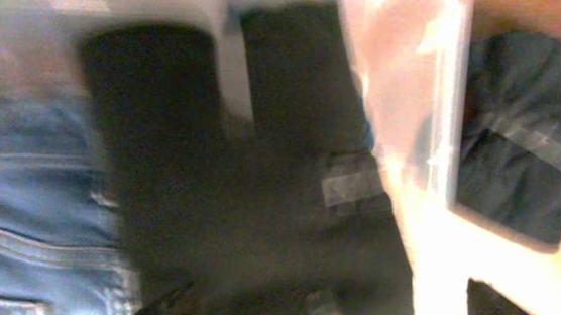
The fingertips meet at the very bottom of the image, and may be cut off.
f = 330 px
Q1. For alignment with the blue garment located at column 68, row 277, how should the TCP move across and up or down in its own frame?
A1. left by 12.8 cm / down by 4.2 cm

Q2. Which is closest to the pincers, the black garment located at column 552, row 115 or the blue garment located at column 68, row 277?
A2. the blue garment

